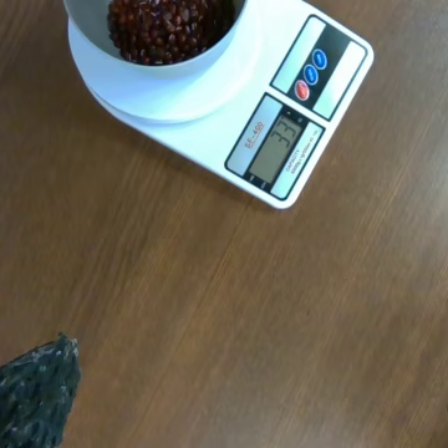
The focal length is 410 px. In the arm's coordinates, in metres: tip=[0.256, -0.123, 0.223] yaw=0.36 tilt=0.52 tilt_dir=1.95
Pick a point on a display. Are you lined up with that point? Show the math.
Display: at (281, 138)
Going straight down, the gripper lands at: (274, 284)
Error right in the image ≈ 0.005 m
Error up in the image ≈ 0.115 m
Image right, in the arm's axes = (cos(yaw), sin(yaw)) = (cos(0.36), sin(0.36)) = (0.936, 0.352)
Image up, in the arm's axes = (-sin(yaw), cos(yaw)) = (-0.352, 0.936)
Move = error right * image right + error up * image up = 0.005 * (0.936, 0.352) + 0.115 * (-0.352, 0.936) = (-0.036, 0.109) m
Target = tip + move = (0.256, -0.123) + (-0.036, 0.109) = (0.220, -0.014) m
Length of the move = sqrt((-0.036)^2 + 0.109^2) = 0.115 m
Lined up (within 0.02 m)? 0.115 >= 0.02, so no
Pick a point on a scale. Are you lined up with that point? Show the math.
Scale: at (245, 116)
Going straight down, the gripper lands at: (274, 284)
Error right in the image ≈ -0.023 m
Error up in the image ≈ 0.131 m
Image right, in the arm's axes = (cos(yaw), sin(yaw)) = (cos(0.36), sin(0.36)) = (0.936, 0.352)
Image up, in the arm's axes = (-sin(yaw), cos(yaw)) = (-0.352, 0.936)
Move = error right * image right + error up * image up = -0.023 * (0.936, 0.352) + 0.131 * (-0.352, 0.936) = (-0.068, 0.115) m
Target = tip + move = (0.256, -0.123) + (-0.068, 0.115) = (0.188, -0.008) m
Length of the move = sqrt((-0.068)^2 + 0.115^2) = 0.134 m
Lined up (within 0.02 m)? 0.134 >= 0.02, so no
